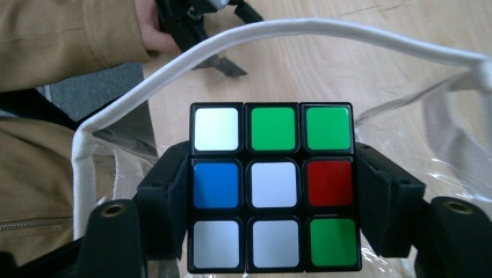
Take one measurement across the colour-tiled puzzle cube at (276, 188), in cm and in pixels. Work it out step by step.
True span ≈ 5.7 cm
Edges: (189, 188), (355, 188)
Span in pixels = 355 − 189 = 166 px
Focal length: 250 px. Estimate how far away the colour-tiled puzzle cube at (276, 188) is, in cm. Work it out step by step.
Depth = focal length × true span / span in pixels = 250 × 5.7 / 166 = 8.6 cm
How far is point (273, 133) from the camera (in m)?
0.09
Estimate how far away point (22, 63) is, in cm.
30.9
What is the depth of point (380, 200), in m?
0.07
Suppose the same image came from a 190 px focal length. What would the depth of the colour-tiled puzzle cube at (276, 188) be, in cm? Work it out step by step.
Depth = focal length × true span / span in pixels = 190 × 5.7 / 166 = 6.5 cm
